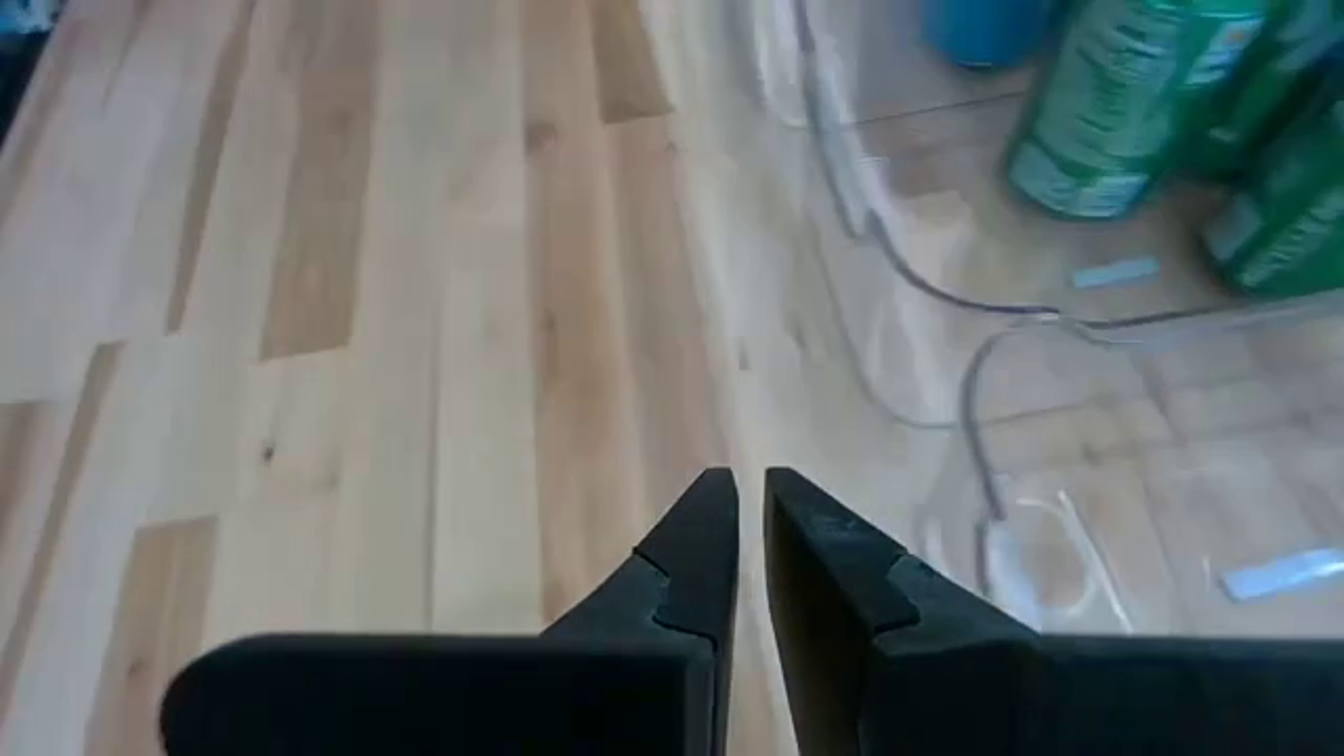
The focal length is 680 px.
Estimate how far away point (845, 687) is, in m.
0.073
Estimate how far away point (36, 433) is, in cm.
31.5
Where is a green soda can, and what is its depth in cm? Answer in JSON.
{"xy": [1149, 51], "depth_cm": 22.9}
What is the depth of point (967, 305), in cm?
30.0
